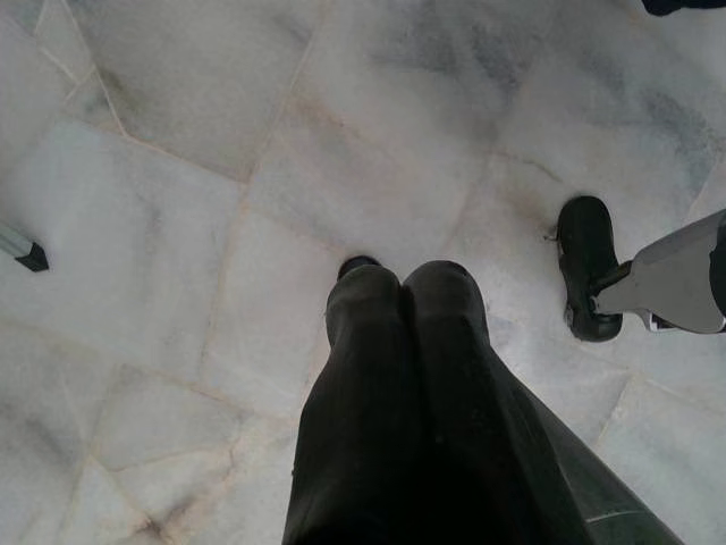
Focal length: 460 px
In camera coordinates, the spot at x=512, y=192 has a depth of 23.4 in.
The actual distance between the spot at x=162, y=207 and the spot at x=512, y=192 is close to 17.9 in.
The vector from the spot at x=670, y=173 to the spot at x=64, y=215 has a length of 31.3 in.
The depth of the spot at x=259, y=263 is 23.6 in.
The actual distance between the spot at x=58, y=321 and the spot at x=600, y=86 is close to 30.4 in.
